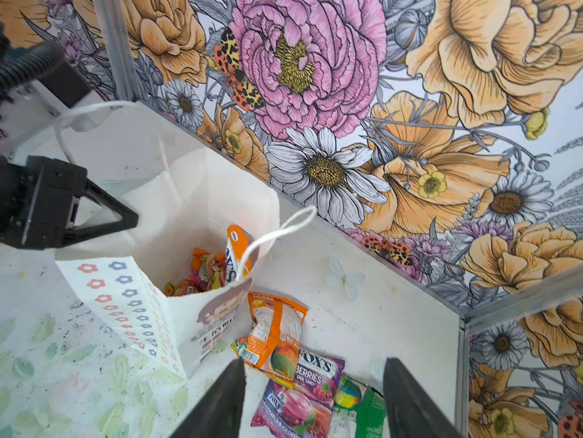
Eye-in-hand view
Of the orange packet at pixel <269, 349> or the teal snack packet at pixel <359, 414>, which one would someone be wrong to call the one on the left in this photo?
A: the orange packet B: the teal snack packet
B

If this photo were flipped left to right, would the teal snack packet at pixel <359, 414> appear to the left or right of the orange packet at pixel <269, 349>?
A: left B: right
A

